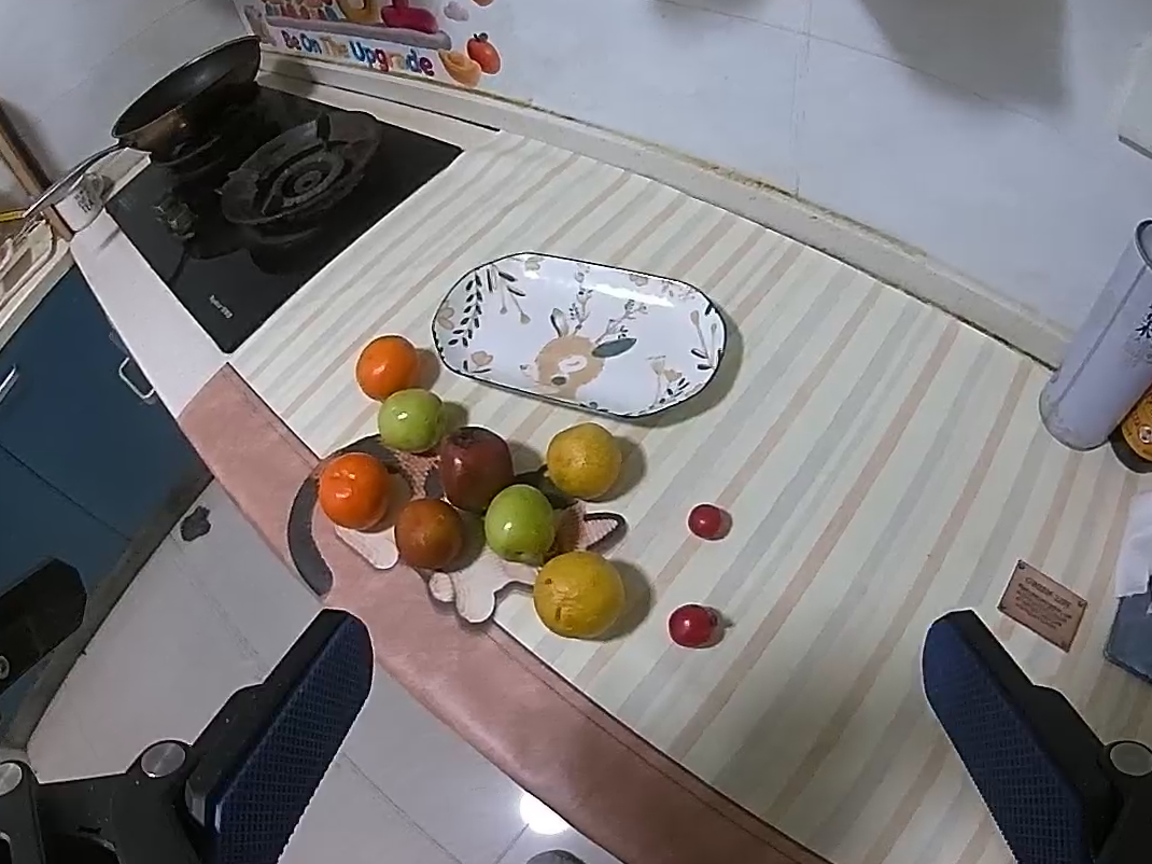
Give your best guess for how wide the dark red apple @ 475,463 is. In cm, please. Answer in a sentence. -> Measured across, the dark red apple @ 475,463 comes to 5.9 centimeters.
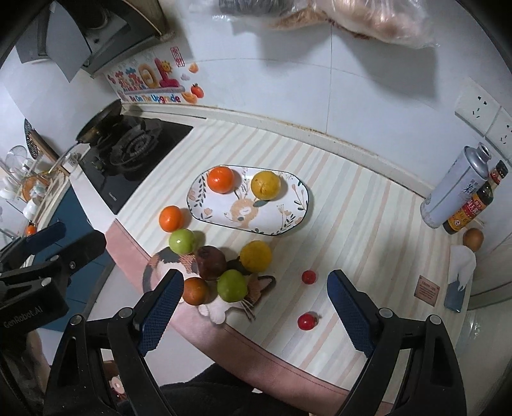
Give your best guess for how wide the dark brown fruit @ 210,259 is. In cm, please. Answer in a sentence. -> Measured across, the dark brown fruit @ 210,259 comes to 5.3 centimeters.
